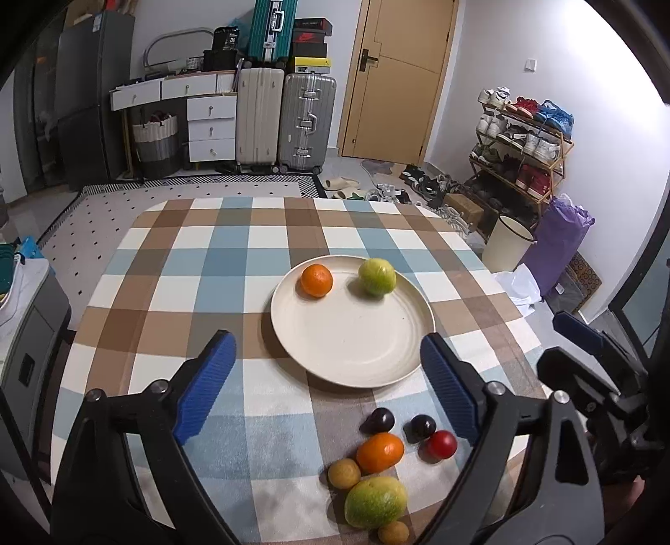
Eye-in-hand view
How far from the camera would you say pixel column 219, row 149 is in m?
Somewhere near 1.56 m.
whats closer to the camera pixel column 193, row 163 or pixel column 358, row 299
Pretty sure it's pixel column 358, row 299.
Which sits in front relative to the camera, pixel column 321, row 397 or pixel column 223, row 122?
Pixel column 321, row 397 is closer.
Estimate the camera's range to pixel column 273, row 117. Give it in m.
1.49 m or so.
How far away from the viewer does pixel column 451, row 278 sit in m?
0.41 m from the camera.
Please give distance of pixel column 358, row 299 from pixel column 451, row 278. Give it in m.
About 0.19 m, straight-line.
